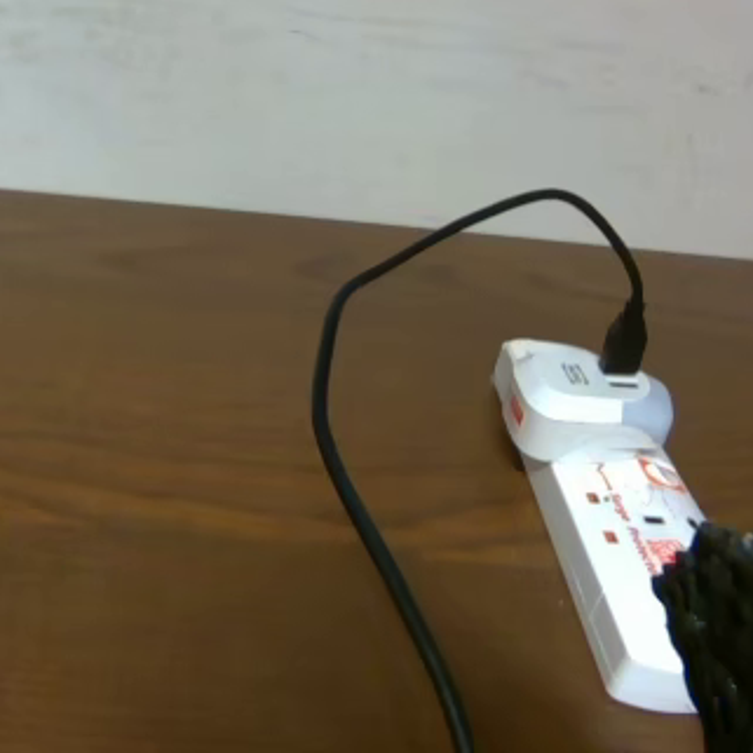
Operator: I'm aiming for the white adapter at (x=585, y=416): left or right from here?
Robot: right
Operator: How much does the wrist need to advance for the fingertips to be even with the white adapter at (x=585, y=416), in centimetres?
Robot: 21.3
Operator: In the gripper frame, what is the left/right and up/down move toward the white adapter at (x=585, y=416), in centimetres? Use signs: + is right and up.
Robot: [13.1, -10.1]
